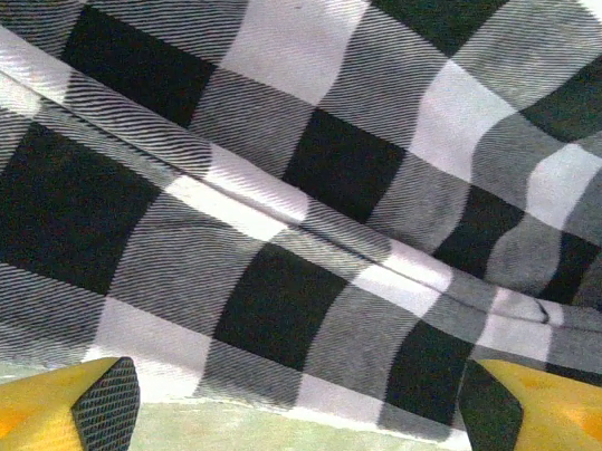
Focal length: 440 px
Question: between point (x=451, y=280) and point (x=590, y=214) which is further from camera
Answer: Point (x=590, y=214).

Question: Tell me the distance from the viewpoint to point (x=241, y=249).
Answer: Around 15.3cm.

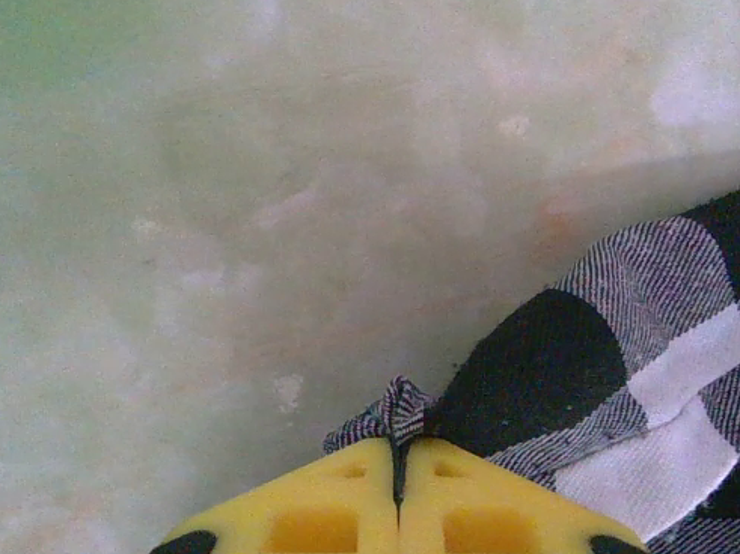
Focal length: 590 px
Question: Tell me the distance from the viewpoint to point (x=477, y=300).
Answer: Around 13.5cm.

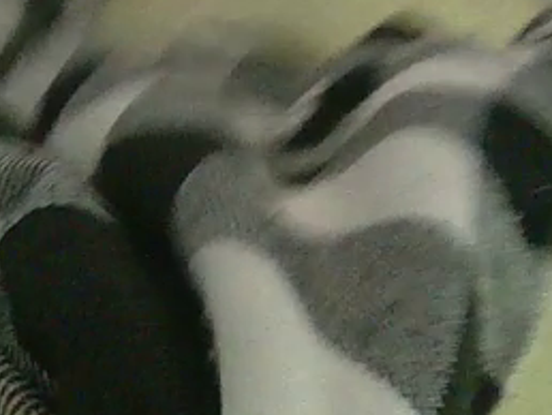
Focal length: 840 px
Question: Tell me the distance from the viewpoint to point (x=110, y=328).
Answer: Around 7.8cm.

